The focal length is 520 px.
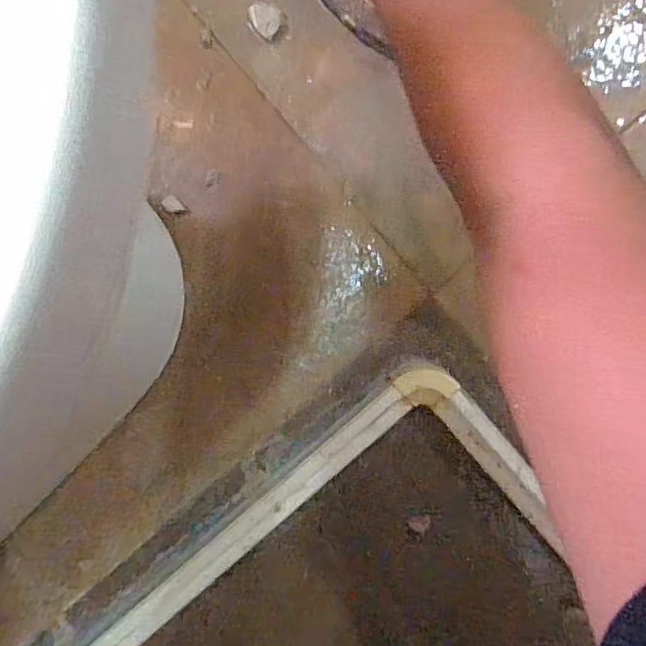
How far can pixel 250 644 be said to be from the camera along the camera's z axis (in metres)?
0.55

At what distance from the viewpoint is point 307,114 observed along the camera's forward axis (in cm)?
50.7

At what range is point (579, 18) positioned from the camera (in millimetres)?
498

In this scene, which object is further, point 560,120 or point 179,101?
point 179,101

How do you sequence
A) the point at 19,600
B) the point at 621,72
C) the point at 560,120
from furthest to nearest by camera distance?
the point at 19,600 → the point at 621,72 → the point at 560,120

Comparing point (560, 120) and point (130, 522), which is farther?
point (130, 522)

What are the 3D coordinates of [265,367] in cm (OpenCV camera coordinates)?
(-5.3, 4.0, 52.3)

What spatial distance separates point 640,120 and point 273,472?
51.4cm

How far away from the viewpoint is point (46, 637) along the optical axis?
21.90 inches

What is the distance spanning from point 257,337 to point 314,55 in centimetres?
28.4

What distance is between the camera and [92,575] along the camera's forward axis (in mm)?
550

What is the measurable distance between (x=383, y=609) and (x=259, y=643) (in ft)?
0.42

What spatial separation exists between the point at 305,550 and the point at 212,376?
198 mm

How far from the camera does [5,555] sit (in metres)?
0.55

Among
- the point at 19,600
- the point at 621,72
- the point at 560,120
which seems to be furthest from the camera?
the point at 19,600

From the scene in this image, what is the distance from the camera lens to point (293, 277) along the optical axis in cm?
51.9

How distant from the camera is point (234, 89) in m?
0.51

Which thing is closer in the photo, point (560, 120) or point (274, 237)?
point (560, 120)

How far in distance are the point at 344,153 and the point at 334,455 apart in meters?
0.28

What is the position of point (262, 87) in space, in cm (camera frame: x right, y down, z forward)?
(-6.0, -23.6, 50.6)

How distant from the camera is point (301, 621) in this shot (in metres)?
0.54

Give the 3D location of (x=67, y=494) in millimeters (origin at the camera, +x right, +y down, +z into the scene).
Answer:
(-236, 156, 544)

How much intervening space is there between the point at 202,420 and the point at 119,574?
0.534ft
